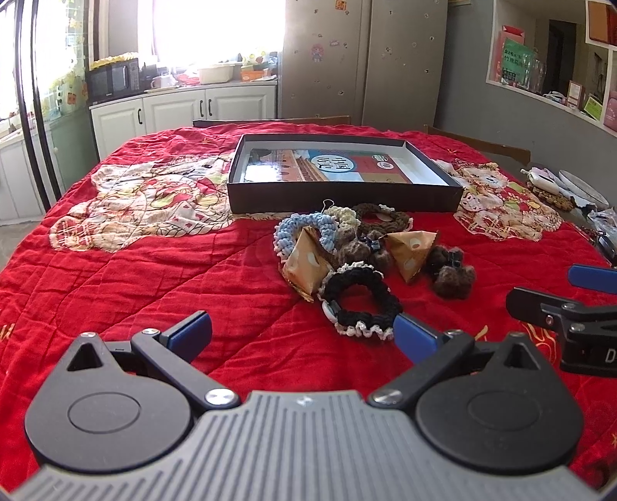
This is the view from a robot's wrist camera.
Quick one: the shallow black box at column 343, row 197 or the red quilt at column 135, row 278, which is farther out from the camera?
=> That would be the shallow black box.
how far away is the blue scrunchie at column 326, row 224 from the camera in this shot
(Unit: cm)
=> 28.1 cm, roughly.
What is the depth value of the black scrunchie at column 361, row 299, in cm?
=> Estimated at 23.7 cm.
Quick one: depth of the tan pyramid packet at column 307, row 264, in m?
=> Around 0.231 m.
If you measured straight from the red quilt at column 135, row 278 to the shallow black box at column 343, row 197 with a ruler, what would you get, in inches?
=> ~9.9 in
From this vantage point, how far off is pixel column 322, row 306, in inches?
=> Somewhere near 9.1 in.
